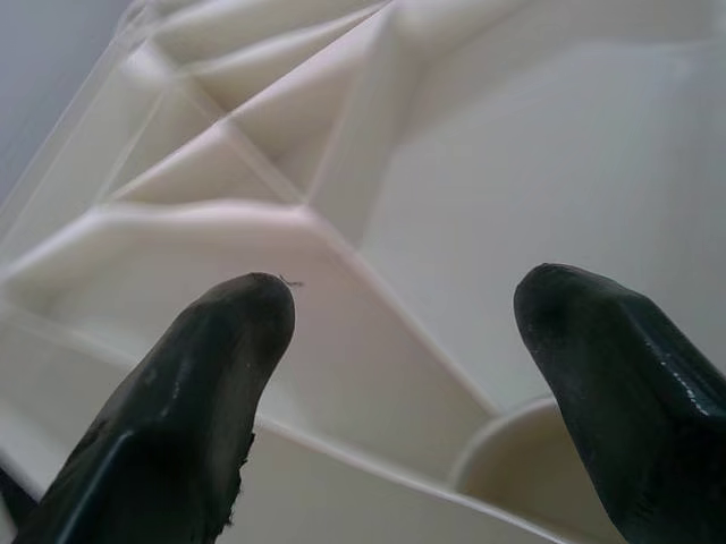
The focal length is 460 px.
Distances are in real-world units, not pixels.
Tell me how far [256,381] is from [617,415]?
0.058m

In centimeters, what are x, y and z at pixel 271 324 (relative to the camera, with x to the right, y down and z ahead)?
(-1.8, 1.0, 8.9)

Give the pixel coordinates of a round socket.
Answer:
(522, 469)

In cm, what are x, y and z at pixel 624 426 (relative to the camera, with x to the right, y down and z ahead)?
(3.6, 2.2, 6.5)

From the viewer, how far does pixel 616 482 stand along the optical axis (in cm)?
6.7

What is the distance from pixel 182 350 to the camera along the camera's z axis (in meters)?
0.065

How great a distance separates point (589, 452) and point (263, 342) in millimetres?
59

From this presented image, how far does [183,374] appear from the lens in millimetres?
61

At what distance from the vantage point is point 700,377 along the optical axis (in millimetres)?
58

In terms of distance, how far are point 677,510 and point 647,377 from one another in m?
0.016

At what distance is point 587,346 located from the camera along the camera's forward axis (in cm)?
7.5

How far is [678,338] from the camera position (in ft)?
0.211

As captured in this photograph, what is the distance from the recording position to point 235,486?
0.076 metres

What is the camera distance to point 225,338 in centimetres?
7.0
